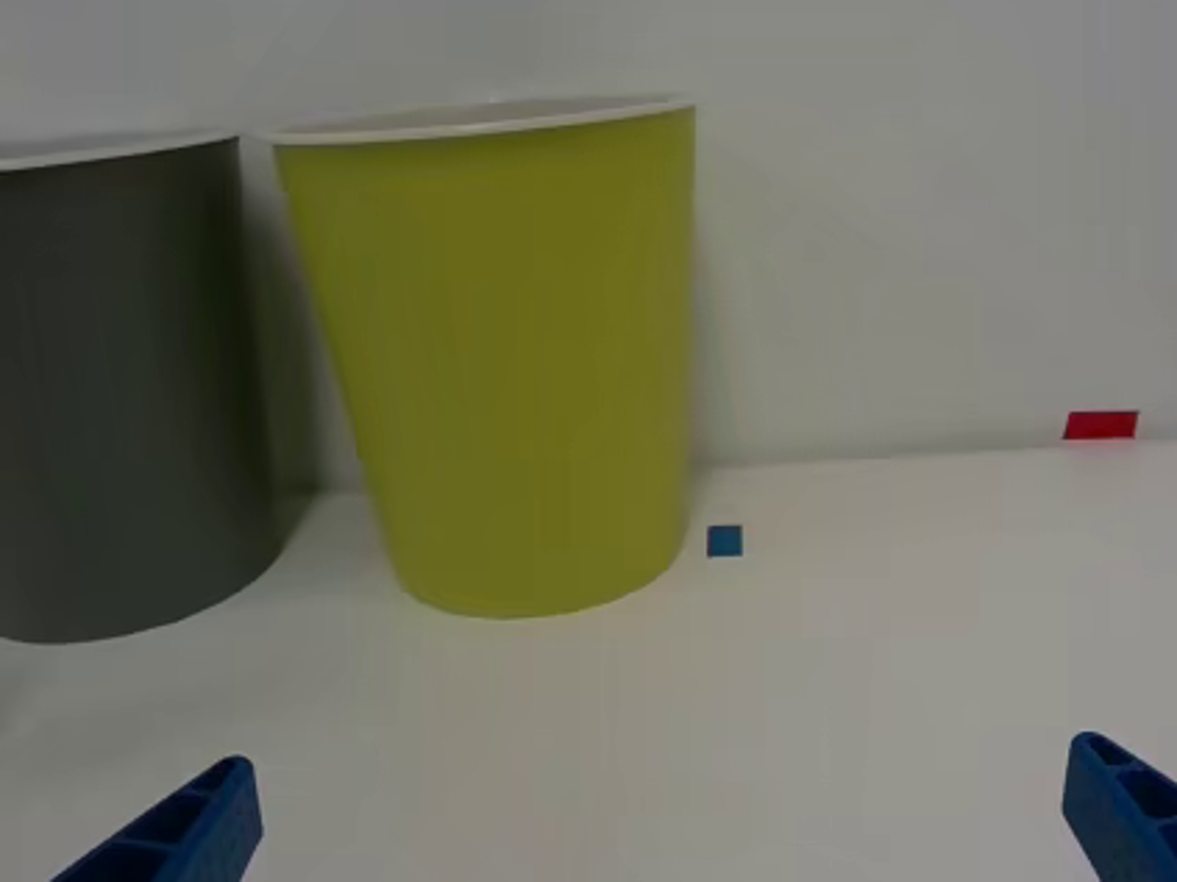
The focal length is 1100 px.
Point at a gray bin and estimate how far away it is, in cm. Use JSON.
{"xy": [132, 424], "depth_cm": 49.8}
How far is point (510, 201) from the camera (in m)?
0.436
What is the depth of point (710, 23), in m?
0.579
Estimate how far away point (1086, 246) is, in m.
0.633
